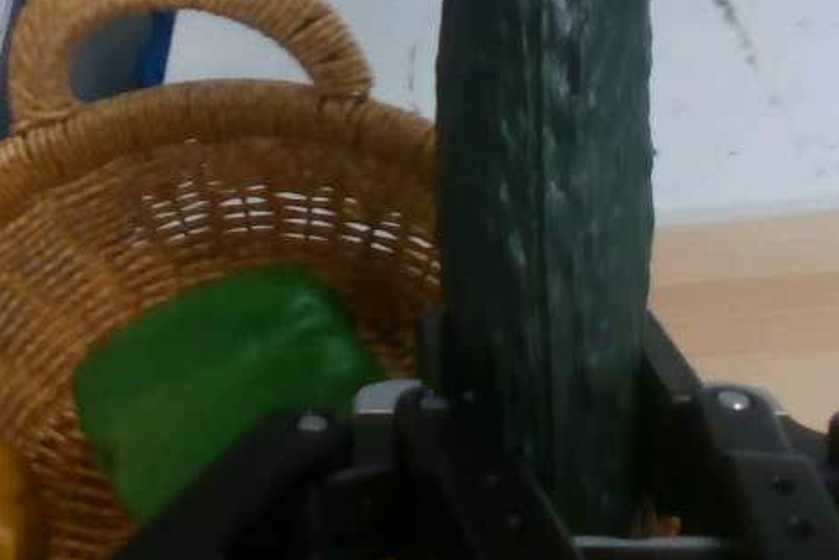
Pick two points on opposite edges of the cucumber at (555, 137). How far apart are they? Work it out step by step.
Actual size ≈ 3.0 cm
Edges: (439, 136), (650, 139)
Size in pixels = √((650 − 439)² + (139 − 136)²) = 211 px
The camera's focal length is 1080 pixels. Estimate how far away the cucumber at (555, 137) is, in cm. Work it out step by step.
Depth = focal length × actual size / size in pixels = 1080 × 3.0 / 211 = 15.4 cm
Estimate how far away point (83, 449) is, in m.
0.358
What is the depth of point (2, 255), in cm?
34.0
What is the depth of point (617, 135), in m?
0.147
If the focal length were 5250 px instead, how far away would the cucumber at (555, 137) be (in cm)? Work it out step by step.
Depth = focal length × actual size / size in pixels = 5250 × 3.0 / 211 = 74.6 cm
